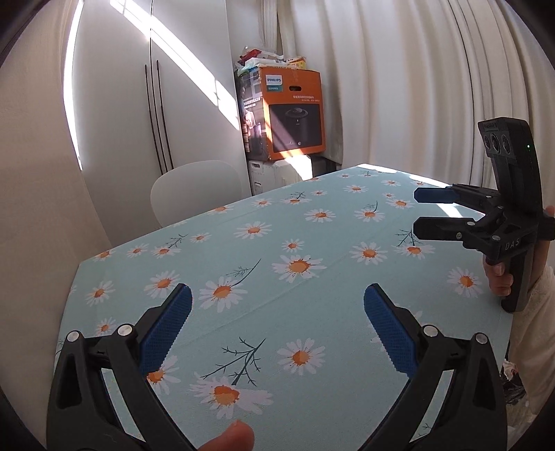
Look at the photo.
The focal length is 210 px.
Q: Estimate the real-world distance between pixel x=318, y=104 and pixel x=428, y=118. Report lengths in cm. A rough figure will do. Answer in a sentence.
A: Measured point to point, pixel x=318, y=104 and pixel x=428, y=118 are 67 cm apart.
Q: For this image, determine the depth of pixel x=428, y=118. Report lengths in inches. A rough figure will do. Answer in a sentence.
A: Seen from the camera, pixel x=428, y=118 lies at a depth of 27 in.
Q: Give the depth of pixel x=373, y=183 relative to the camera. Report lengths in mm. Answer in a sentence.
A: The distance from the camera to pixel x=373, y=183 is 559 mm.
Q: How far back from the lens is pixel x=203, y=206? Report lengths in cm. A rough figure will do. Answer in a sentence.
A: From the viewpoint of this photo, pixel x=203, y=206 is 85 cm away.
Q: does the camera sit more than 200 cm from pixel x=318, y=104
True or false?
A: false
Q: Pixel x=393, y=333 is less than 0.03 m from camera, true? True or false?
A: false
